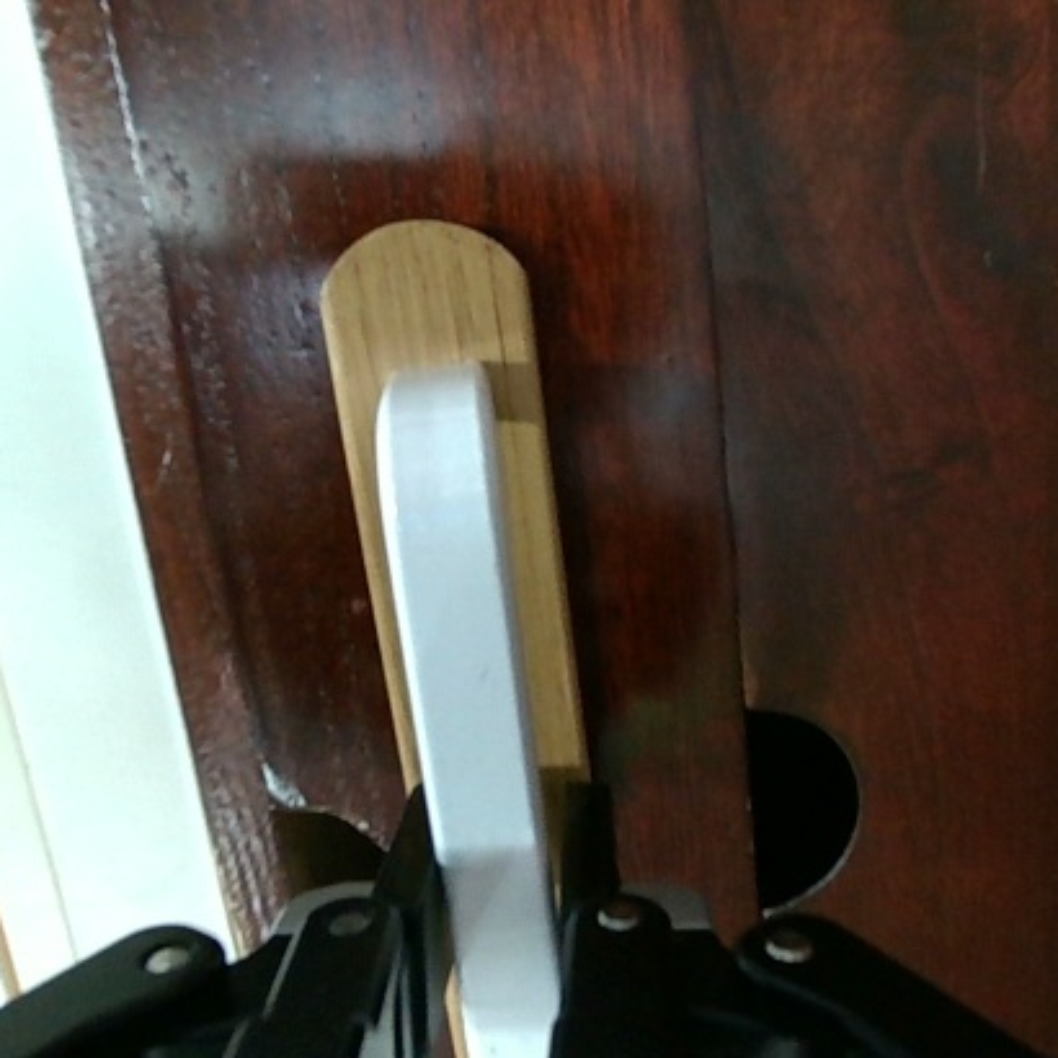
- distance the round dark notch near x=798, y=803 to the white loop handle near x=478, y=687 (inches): 3.3
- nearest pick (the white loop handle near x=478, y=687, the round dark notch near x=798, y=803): white loop handle
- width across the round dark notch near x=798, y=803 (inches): 0.8
